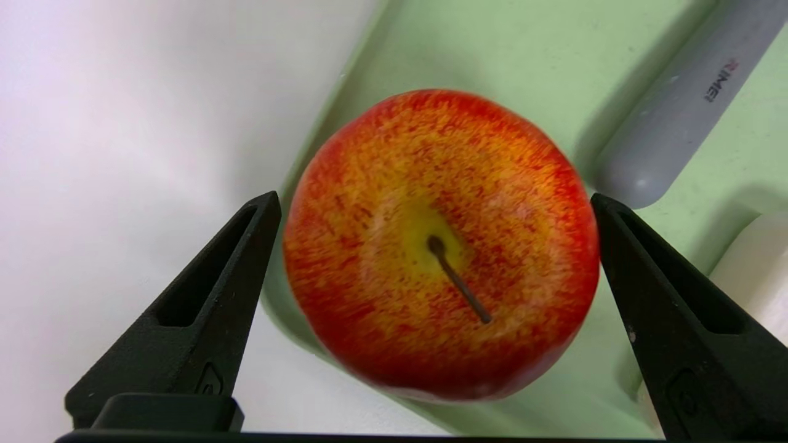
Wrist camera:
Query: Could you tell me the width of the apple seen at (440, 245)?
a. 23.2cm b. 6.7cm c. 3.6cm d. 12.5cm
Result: b
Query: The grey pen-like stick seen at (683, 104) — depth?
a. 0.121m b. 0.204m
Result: a
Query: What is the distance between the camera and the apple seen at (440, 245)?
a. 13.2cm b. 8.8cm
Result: b
